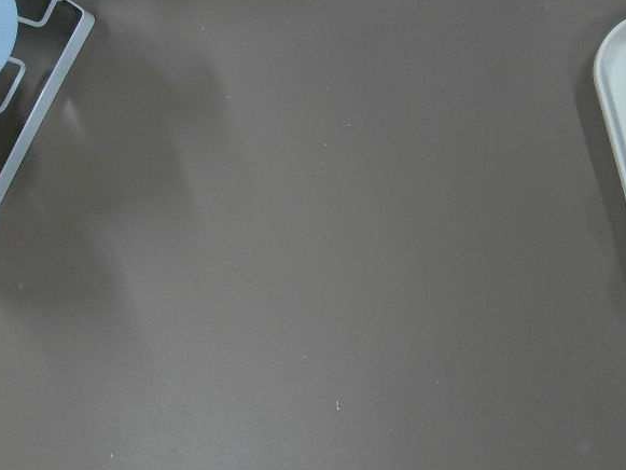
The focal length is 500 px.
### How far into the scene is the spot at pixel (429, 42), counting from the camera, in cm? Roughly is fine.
34 centimetres

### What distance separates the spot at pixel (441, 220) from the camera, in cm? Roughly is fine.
35 centimetres

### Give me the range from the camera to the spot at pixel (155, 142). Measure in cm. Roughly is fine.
37 centimetres

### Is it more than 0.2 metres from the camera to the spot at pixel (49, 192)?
yes

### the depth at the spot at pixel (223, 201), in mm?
370 millimetres

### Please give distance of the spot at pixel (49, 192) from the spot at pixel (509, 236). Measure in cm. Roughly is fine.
34 centimetres

